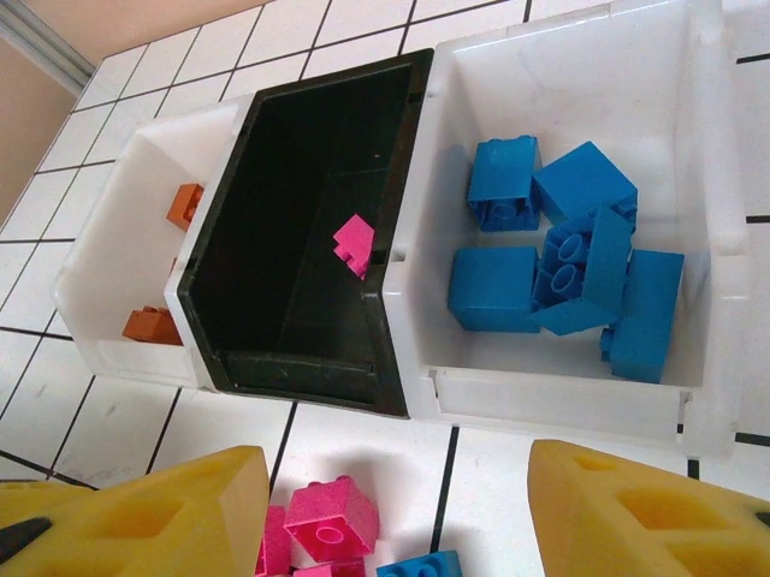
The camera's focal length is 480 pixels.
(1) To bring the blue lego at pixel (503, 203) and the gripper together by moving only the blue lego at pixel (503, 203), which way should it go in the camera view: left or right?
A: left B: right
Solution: A
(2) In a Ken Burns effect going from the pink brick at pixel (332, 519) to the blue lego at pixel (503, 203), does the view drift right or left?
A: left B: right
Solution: B
